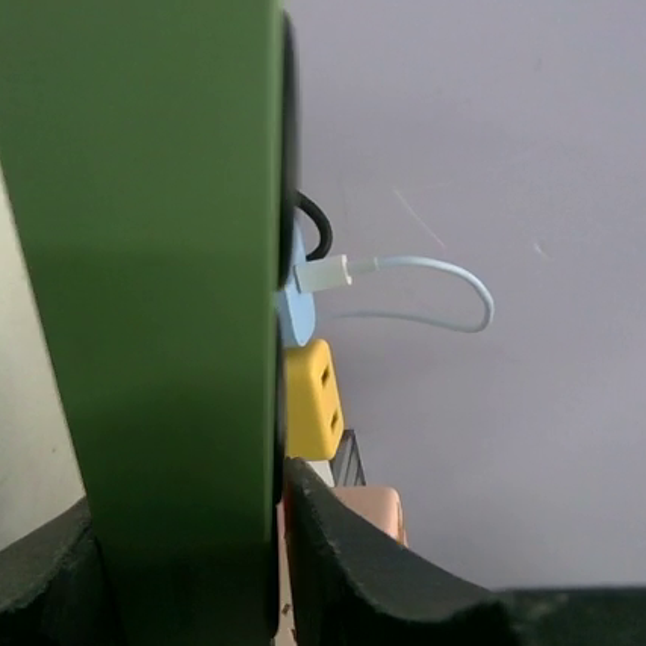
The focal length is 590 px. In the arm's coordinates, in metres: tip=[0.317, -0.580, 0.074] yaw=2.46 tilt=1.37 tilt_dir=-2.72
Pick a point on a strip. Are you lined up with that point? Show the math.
Strip: at (162, 303)
Going straight down, the gripper lands at: (21, 469)
Offset right in the image ≈ -0.078 m (measured parallel to the ground, though from here the point appears right of the landing spot)
Offset up in the image ≈ 0.012 m
Image right, in the arm's axes = (cos(yaw), sin(yaw)) = (cos(2.46), sin(2.46)) = (-0.777, 0.630)
Image up, in the arm's axes = (-sin(yaw), cos(yaw)) = (-0.630, -0.777)
Move = offset right × image right + offset up × image up = -0.078 × (-0.777, 0.630) + 0.012 × (-0.630, -0.777) = (0.053, -0.058) m
New position = tip + move = (0.317, -0.580) + (0.053, -0.058) = (0.370, -0.638) m
Distance to move = √(0.053² + (-0.058)²) = 0.079 m
Lined up (within 0.02 m)? 0.079 ≥ 0.02, so no
